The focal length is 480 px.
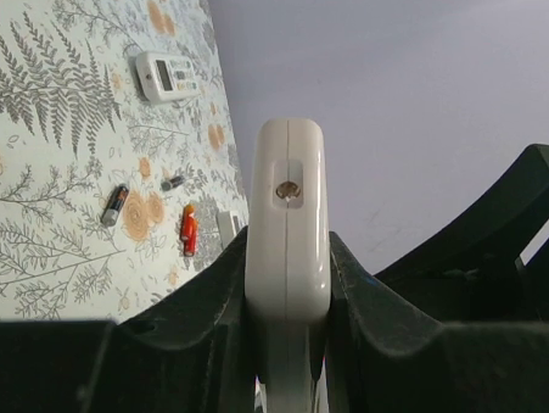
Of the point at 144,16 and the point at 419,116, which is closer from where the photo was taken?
the point at 144,16

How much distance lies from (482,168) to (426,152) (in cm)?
9.2

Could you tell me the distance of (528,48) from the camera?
28.95 inches

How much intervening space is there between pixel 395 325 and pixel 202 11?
0.762 meters

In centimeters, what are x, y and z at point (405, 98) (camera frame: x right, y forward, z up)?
(21.9, 77.6, 18.0)

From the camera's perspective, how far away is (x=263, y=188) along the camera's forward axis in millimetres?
105

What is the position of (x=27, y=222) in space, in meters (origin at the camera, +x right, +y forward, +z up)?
(-0.144, 0.283, -0.009)

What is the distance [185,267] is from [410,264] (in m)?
0.333

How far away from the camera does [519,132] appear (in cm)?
73.8

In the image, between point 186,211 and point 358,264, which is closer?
point 358,264

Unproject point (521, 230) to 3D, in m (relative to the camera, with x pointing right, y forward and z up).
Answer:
(0.090, 0.170, -0.009)

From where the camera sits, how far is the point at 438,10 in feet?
2.514

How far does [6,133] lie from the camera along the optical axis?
0.919 feet

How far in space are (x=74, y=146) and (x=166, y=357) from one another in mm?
333

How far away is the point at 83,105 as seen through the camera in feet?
1.192

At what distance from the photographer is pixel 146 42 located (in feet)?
1.664

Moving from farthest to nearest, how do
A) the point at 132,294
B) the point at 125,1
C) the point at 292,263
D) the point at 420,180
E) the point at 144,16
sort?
the point at 420,180 → the point at 144,16 → the point at 125,1 → the point at 132,294 → the point at 292,263

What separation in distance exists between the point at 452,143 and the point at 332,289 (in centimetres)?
73.0

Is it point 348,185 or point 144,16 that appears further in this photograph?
point 348,185

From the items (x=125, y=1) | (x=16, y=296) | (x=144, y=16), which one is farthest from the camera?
(x=144, y=16)

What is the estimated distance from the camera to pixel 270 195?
104 mm

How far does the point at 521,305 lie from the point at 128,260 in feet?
0.957

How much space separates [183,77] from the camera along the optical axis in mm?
529
